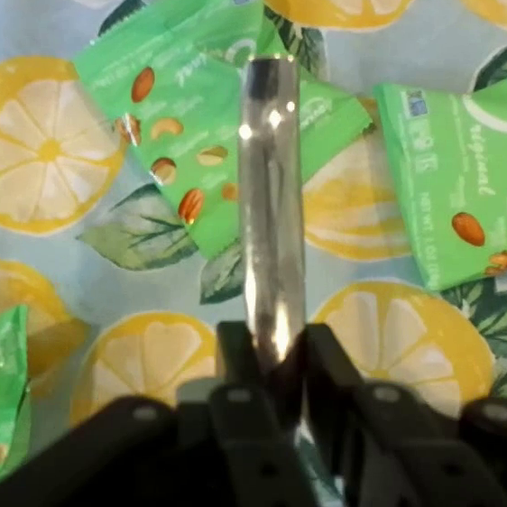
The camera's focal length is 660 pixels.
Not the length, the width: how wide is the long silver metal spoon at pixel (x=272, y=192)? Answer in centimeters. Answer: 1.5 centimeters
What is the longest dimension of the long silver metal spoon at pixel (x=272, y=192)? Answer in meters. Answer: 0.081 meters
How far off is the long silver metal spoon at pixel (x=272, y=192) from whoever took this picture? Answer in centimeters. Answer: 15.9 centimeters
